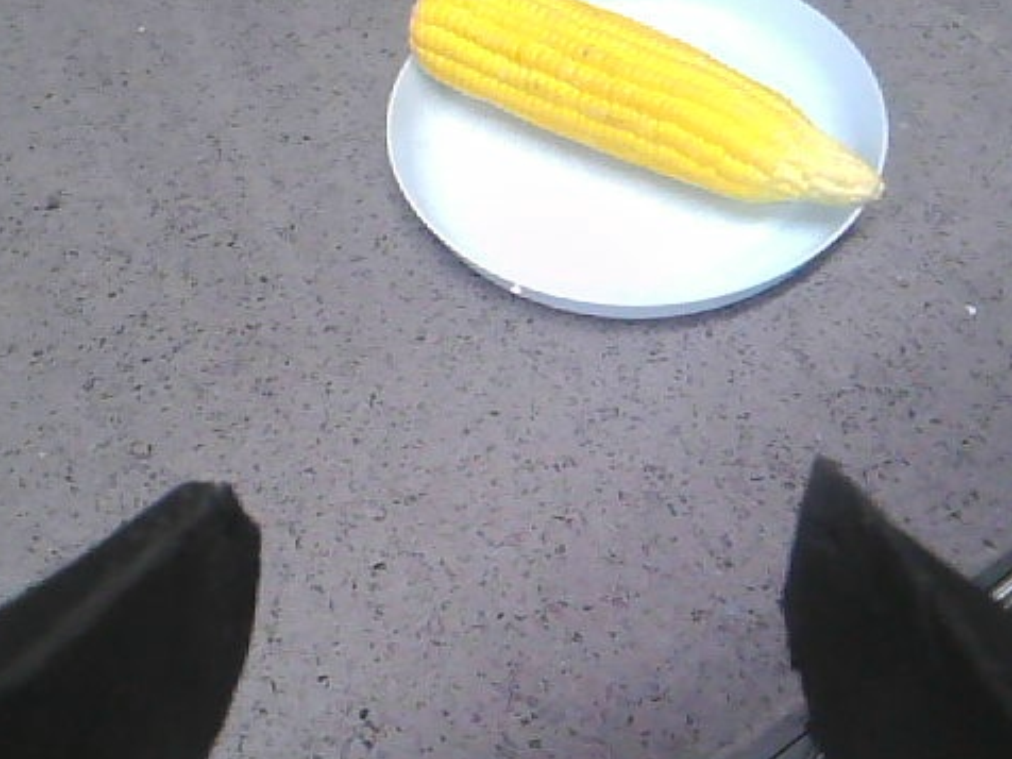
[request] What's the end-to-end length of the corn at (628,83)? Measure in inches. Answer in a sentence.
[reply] Judging from the image, the corn at (628,83) is about 7.0 inches long.
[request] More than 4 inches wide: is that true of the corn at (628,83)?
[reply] no
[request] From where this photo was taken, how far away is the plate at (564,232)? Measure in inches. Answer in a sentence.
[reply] The distance from the camera to the plate at (564,232) is 14.7 inches.
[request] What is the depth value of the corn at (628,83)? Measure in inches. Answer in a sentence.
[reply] The estimated depth of the corn at (628,83) from the camera is 14.0 inches.
